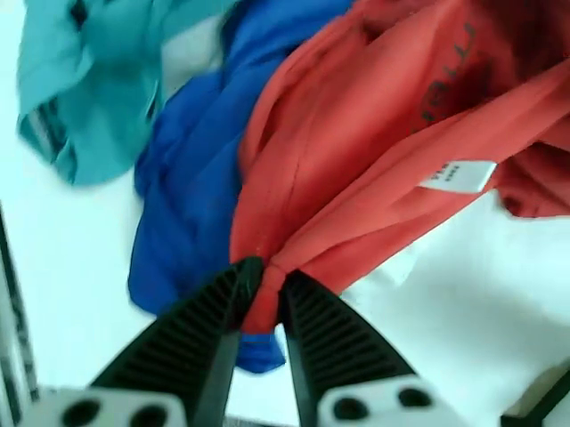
Q1. What's the distance from my viewpoint to the surface at [233, 196]?
A. 11 centimeters
B. 5 centimeters
C. 23 centimeters
A1. C.

Q2. Does the blue shirt seen at [188, 205] sit beyond the 10 centimeters mark from the camera?
A. No
B. Yes
A2. B.

Q3. How far off is the surface at [541, 230] from whoever took this picture?
A. 24 centimeters
B. 36 centimeters
A3. A.

Q4. what is distance of the surface at [460, 285] to the camera
A. 39 centimeters
B. 26 centimeters
C. 12 centimeters
D. 17 centimeters
A4. B.

Q5. The surface at [124, 104] to the surface at [296, 294], how far?
A. 21 centimeters
B. 35 centimeters
A5. A.

Q6. I'm wondering how far the blue shirt seen at [188, 205] is from the surface at [460, 285].
A. 12 centimeters
B. 9 centimeters
C. 26 centimeters
D. 18 centimeters
A6. D.

Q7. Which has the lower depth value, the surface at [124, 104] or the surface at [296, 294]?
A. the surface at [124, 104]
B. the surface at [296, 294]
A7. B.

